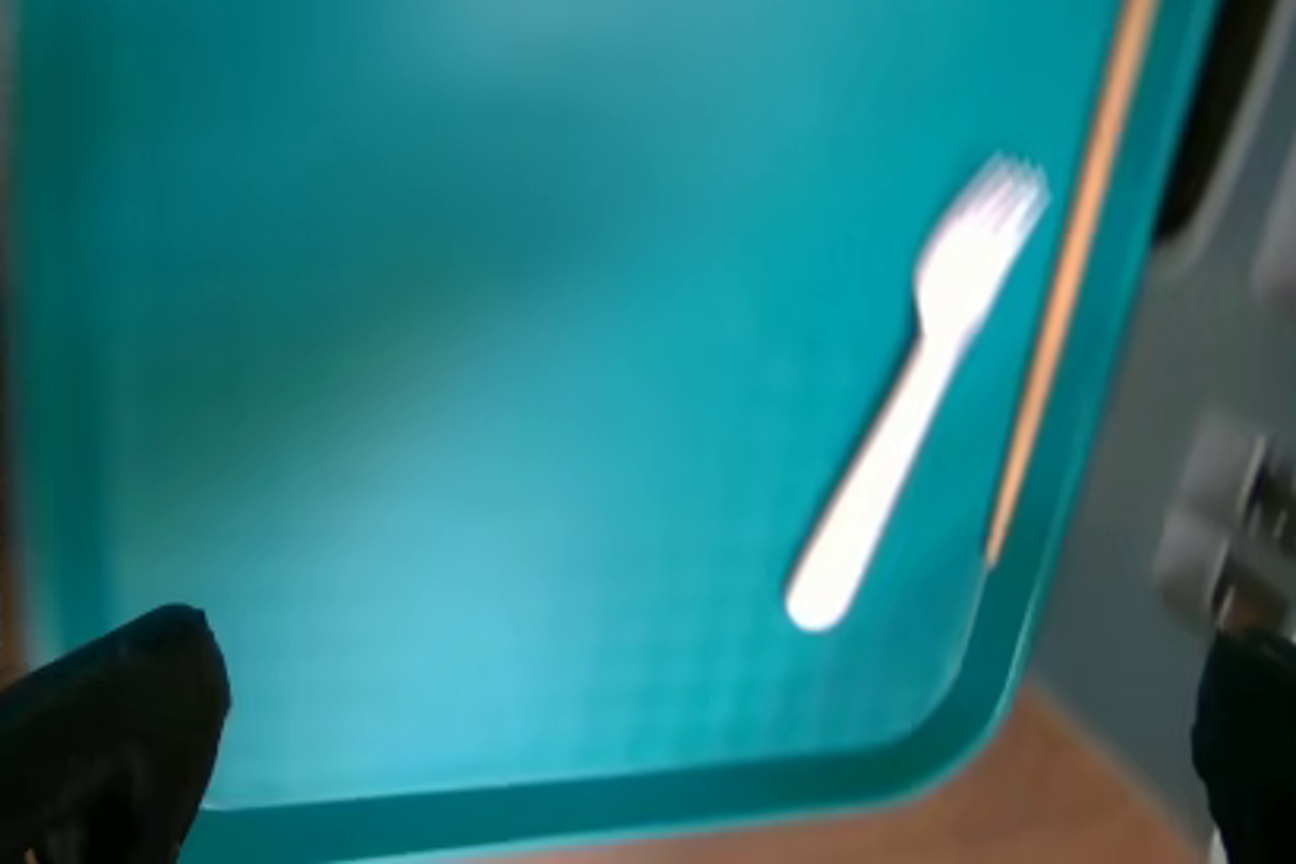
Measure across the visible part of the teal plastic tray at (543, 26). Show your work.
Real size ≈ 30.6 cm
Edge pixels: (14, 294), (1130, 294)
Size in pixels = 1130 - 14 = 1116 px
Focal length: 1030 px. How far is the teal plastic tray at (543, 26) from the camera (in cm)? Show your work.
Depth = focal length · real size / size in pixels = 1030 · 30.6 / 1116 = 28.2 cm
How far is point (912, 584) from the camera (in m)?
0.352
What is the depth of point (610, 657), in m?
0.326
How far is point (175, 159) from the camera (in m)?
0.243
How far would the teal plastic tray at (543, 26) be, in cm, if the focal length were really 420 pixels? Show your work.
Depth = focal length · real size / size in pixels = 420 · 30.6 / 1116 = 11.5 cm
